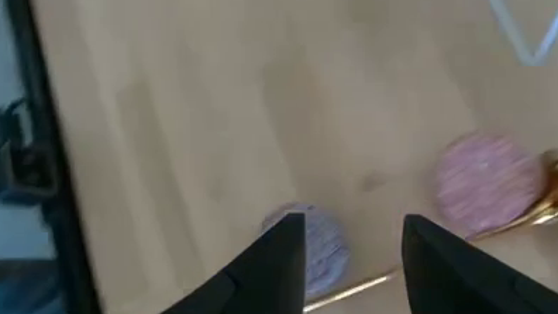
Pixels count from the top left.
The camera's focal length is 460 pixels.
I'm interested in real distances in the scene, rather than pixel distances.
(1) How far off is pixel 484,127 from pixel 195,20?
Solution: 0.263 metres.
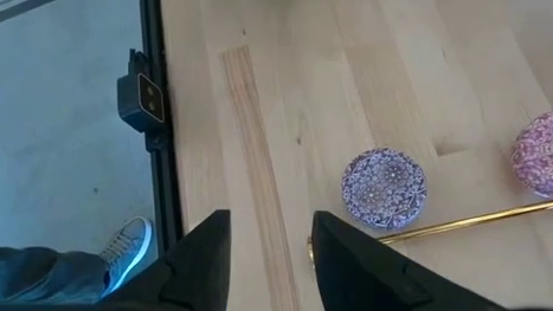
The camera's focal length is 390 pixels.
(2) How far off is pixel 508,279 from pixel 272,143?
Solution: 0.218 metres.
